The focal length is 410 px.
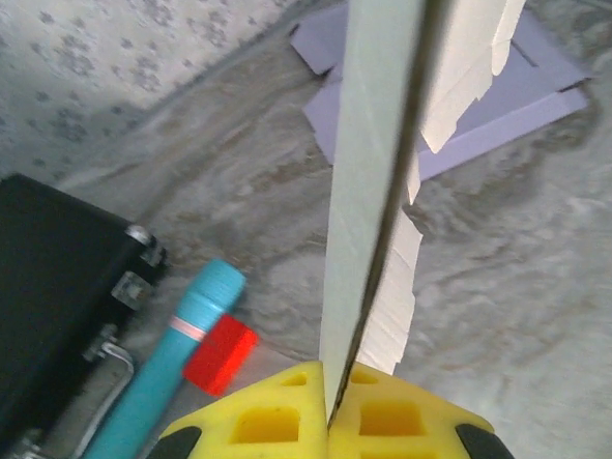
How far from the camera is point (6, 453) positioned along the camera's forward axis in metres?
0.315

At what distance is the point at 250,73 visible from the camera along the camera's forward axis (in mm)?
561

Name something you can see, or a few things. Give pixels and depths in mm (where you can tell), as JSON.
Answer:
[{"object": "teal cylinder", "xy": [159, 391], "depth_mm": 331}, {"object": "red block", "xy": [220, 354], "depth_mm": 335}, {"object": "white board", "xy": [372, 189]}]

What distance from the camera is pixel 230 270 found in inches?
14.30

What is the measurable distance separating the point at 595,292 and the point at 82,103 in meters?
0.591

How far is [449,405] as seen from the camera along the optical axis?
0.068m

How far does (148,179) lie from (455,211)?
13.85 inches

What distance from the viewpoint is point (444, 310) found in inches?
13.76

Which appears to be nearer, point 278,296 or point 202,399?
point 202,399

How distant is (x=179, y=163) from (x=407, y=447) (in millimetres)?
483

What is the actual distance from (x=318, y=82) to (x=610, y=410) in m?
0.453

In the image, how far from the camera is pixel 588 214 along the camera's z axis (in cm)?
36.8

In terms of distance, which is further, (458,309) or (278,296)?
(278,296)

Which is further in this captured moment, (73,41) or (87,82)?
(87,82)

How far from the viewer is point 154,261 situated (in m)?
0.393

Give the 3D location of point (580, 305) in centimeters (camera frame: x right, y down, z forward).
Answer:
(23.0, 6.4, 33.0)

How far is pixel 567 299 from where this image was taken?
33.4cm

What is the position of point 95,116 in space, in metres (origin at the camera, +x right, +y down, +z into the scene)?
(-0.272, -0.146, 0.531)
